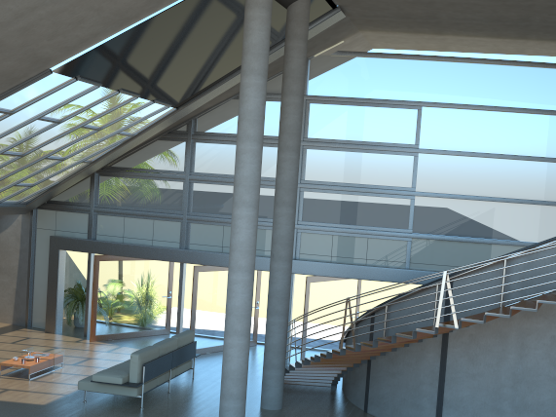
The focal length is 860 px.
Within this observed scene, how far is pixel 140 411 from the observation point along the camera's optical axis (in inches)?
551

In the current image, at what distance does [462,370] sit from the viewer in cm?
1313

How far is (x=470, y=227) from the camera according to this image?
17874 millimetres

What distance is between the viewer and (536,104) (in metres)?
17.7

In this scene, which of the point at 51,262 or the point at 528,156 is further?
the point at 51,262

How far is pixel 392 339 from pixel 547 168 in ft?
23.2

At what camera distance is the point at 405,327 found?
13945mm

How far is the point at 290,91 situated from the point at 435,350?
4861 mm

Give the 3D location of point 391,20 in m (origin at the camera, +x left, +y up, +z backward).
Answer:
(-2.20, 3.60, -16.73)

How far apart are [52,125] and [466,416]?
339 inches

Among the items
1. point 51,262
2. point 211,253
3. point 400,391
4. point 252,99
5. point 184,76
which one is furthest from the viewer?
point 51,262

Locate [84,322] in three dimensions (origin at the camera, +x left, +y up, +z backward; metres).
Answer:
(4.63, -2.75, -20.85)

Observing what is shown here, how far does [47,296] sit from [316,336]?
259 inches

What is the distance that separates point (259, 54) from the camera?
1220cm

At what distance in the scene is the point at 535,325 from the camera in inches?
495

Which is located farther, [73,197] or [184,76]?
[73,197]

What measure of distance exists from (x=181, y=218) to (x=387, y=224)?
4.58 metres

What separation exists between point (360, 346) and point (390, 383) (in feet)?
4.92

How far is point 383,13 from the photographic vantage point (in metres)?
16.1

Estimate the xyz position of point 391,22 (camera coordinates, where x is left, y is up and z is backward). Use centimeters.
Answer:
(-222, 360, -1692)

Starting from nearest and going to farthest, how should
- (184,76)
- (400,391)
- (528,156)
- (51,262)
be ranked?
(400,391), (184,76), (528,156), (51,262)

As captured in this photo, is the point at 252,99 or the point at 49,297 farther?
the point at 49,297

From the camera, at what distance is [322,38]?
1743 centimetres
